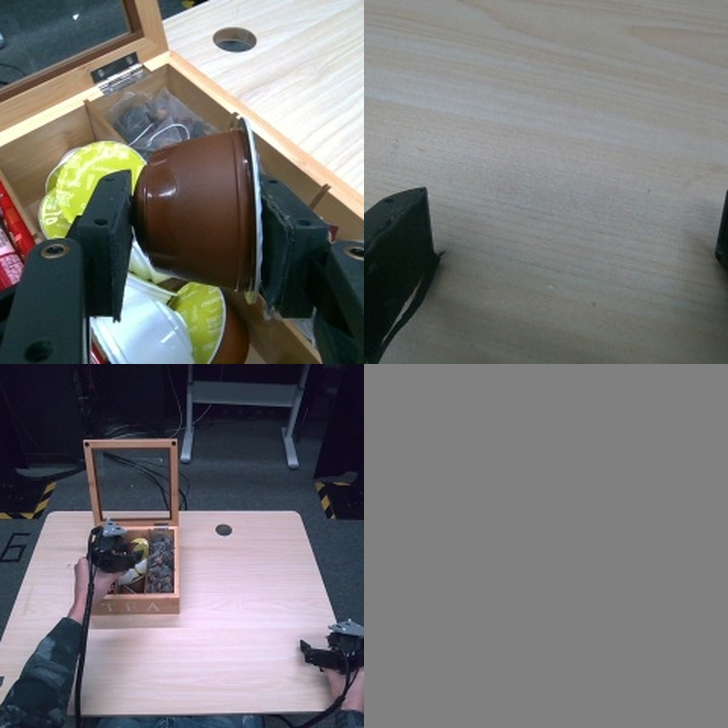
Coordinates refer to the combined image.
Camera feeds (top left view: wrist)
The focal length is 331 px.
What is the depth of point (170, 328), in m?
0.14
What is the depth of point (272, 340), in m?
0.16
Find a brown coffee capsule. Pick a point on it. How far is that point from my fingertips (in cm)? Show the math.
Where the fingertips would meet: at (189, 203), depth ≈ 11.4 cm
Brown coffee capsule: at (196, 206), depth ≈ 8.4 cm
Forward = object depth - fingertip depth = 8.4 - 11.4 = -3.0 cm
Right of the fingertips ≈ -0.1 cm
Down from the fingertips ≈ -0.1 cm
Total distance = √(forward² + right² + down²) = √((-3.0)² + (-0.1)² + (-0.1)²) = 3.0 cm
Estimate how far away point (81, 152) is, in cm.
18.7
